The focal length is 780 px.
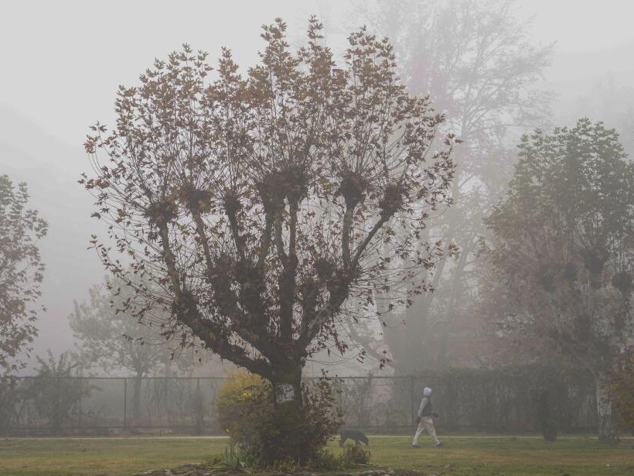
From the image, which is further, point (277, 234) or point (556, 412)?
point (556, 412)

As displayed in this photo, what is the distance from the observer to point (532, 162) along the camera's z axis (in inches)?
997

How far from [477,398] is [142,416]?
43.9ft

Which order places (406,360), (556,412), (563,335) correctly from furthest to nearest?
(406,360)
(556,412)
(563,335)

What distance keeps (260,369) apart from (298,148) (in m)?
3.66

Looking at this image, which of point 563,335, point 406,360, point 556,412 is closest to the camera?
point 563,335

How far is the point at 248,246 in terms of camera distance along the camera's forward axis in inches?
500

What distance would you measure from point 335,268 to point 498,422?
64.2 ft

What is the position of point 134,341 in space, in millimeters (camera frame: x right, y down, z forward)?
(-9176, 5197, 38861)

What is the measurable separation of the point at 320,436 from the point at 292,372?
110 centimetres

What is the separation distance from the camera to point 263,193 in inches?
503

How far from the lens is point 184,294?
1212 cm

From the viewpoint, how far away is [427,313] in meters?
38.2

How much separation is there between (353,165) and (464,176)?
1152 inches

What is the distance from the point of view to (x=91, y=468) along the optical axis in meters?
15.9

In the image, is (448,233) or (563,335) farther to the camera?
(448,233)

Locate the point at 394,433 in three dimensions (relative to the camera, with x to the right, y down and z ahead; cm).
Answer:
(287, 721, 2893)

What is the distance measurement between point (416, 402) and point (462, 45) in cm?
2074

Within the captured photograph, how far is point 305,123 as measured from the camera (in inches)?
510

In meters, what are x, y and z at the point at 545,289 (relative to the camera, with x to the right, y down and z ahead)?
(7.09, 1.61, 24.41)

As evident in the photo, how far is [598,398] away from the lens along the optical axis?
25191mm

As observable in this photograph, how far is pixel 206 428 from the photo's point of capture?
1161 inches

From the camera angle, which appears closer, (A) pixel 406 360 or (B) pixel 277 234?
(B) pixel 277 234
